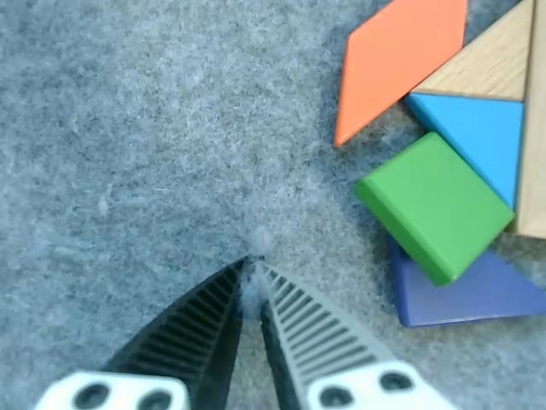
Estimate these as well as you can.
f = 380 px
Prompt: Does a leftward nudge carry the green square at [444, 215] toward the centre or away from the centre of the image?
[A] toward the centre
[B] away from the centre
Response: [A] toward the centre

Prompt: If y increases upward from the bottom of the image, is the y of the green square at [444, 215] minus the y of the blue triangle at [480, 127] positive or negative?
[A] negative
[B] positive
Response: [A] negative

